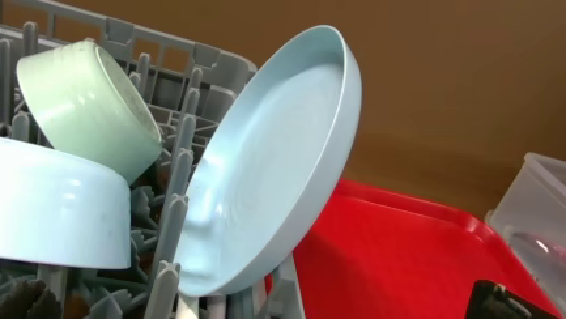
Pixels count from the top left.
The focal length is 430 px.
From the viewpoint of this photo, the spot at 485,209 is 23.2 inches away.
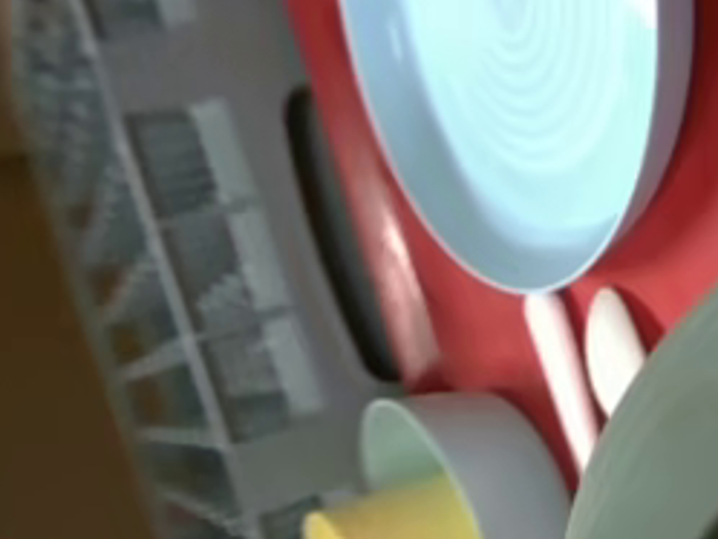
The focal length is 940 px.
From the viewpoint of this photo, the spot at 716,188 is 9.1 inches away.
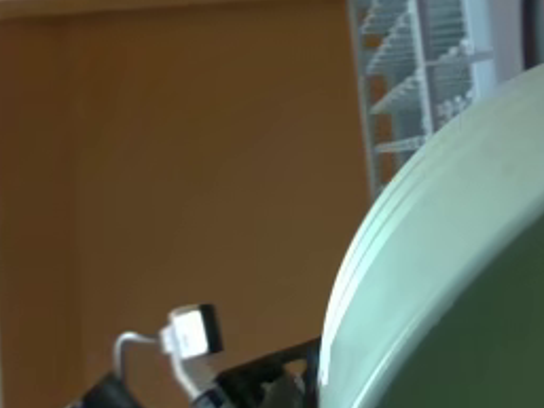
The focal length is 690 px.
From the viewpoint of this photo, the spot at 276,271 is 40.9 inches away.
